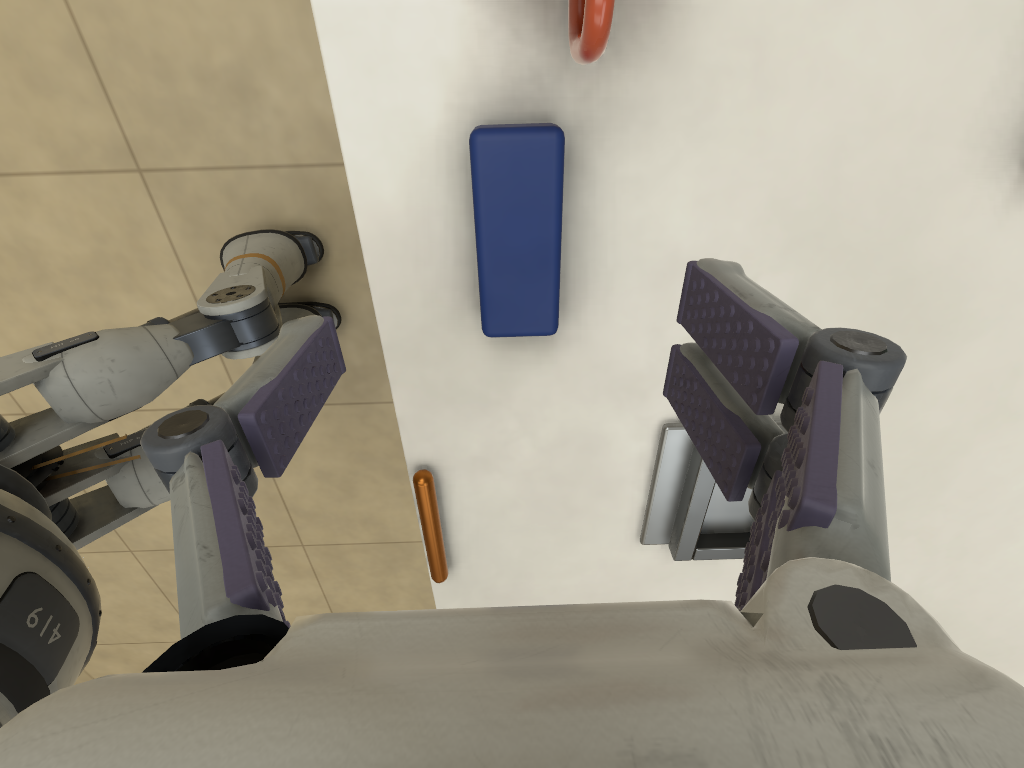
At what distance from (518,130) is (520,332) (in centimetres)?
11.3

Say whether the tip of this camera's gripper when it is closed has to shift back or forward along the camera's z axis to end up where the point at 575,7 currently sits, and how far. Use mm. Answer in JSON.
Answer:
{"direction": "forward", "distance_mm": 74}

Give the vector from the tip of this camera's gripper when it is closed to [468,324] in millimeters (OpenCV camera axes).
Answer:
(-29, -32, 190)

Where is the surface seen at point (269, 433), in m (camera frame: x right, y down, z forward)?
(-0.052, 0.011, 0.097)

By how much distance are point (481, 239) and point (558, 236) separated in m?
0.044

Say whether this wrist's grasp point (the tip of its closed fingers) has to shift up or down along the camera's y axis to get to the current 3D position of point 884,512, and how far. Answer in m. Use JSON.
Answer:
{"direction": "down", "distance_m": 0.026}

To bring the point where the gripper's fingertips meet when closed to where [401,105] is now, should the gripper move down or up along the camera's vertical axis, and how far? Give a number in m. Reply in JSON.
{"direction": "up", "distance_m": 0.142}

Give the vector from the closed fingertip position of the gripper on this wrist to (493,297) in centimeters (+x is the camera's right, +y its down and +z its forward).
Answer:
(-1.0, -4.3, 14.7)

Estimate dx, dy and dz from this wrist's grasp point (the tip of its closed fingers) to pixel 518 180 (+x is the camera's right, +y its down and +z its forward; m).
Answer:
(0.005, -0.099, 0.111)

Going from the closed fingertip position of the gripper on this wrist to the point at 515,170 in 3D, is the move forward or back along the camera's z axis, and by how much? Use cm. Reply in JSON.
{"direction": "forward", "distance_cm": 10.9}

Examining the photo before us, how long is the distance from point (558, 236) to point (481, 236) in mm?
44

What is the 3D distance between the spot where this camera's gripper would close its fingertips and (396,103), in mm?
194

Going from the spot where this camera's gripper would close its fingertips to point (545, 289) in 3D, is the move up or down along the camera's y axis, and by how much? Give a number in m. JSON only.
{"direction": "up", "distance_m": 0.048}

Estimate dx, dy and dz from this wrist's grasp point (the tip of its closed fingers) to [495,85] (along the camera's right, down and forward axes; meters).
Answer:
(-0.008, -0.150, 0.113)

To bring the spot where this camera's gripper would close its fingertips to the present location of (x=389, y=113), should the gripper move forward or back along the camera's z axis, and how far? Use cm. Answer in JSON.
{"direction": "forward", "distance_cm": 11.9}

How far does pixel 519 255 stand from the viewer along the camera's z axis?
0.864 ft

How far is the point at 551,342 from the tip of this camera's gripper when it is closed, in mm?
202

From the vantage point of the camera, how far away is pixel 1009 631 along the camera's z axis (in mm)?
566

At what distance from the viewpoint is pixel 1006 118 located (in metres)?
0.256

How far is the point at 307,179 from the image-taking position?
0.944 meters
